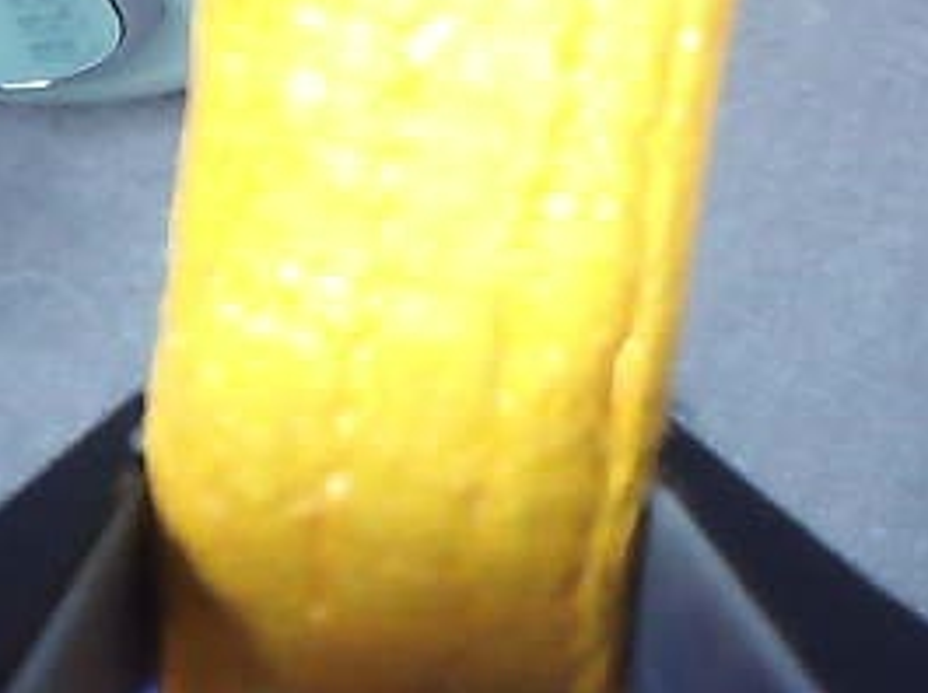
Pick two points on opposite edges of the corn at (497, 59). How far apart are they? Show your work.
Physical size ≈ 3.4 cm
Edges: (197, 27), (720, 83)
Size in pixels = √((720 - 197)² + (83 - 27)²) = 526 px
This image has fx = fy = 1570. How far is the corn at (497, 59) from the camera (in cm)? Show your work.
Distance = focal length · physical size / size in pixels = 1570 · 3.4 / 526 = 10.1 cm
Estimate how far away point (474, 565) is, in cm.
10.3
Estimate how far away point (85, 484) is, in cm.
10.9
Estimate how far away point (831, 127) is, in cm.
44.5
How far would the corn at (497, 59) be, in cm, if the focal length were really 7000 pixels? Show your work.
Distance = focal length · physical size / size in pixels = 7000 · 3.4 / 526 = 45.2 cm
